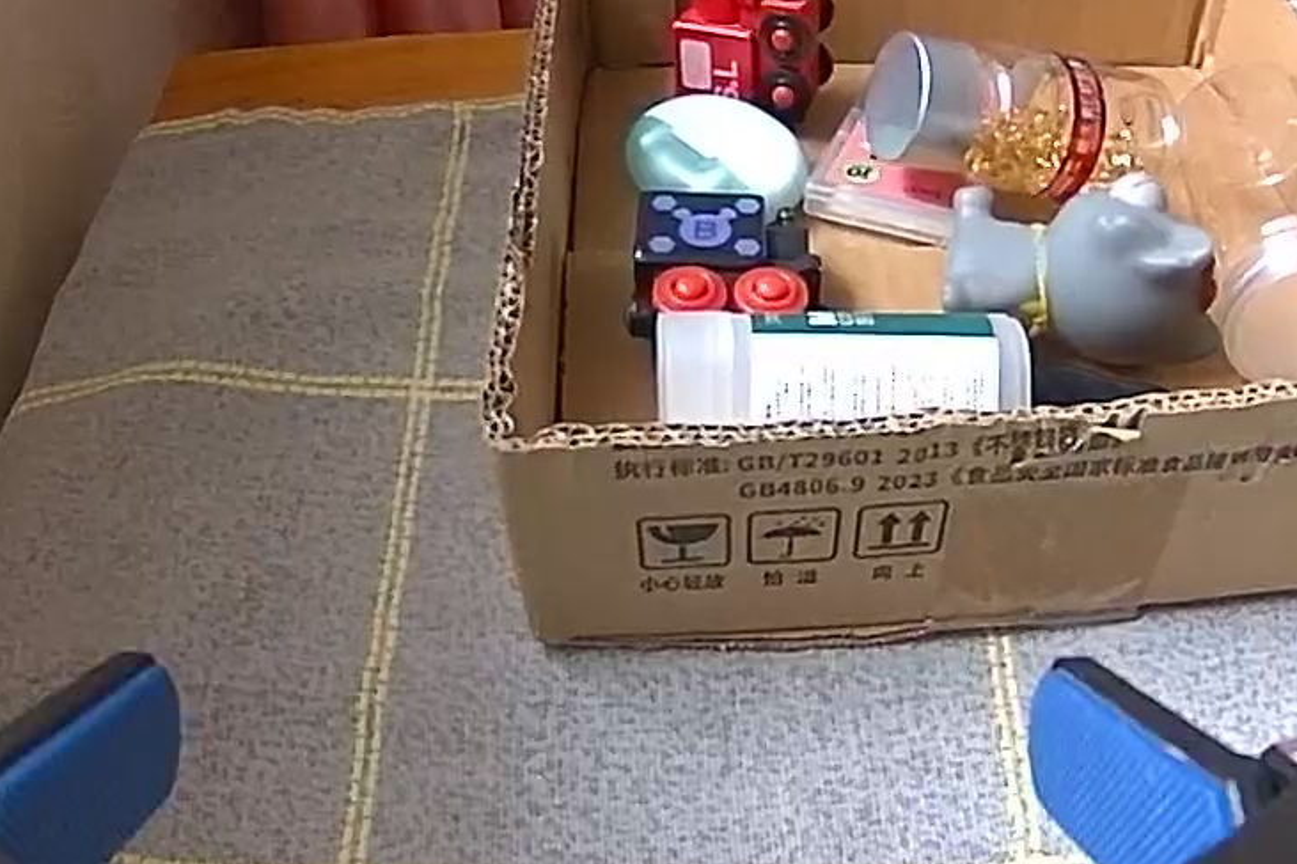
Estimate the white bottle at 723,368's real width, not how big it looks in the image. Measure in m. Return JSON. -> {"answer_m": 0.024}
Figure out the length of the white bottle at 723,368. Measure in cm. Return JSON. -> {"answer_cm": 8.2}
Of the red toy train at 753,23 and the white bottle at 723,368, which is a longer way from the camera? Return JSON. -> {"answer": "red toy train"}
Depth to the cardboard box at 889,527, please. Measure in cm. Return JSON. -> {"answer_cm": 28.9}
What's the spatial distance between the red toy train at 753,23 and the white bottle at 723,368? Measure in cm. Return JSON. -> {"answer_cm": 18.0}
